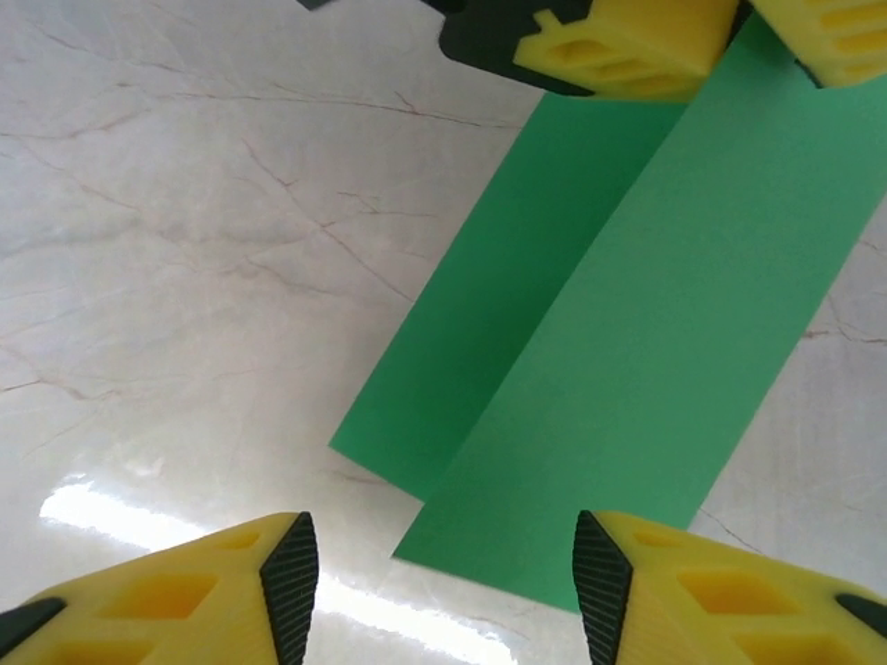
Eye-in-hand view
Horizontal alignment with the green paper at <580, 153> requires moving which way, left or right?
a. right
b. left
a

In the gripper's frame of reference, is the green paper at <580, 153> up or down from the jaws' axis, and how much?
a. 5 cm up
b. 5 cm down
a

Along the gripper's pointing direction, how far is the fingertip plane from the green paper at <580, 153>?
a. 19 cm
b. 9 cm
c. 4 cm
b

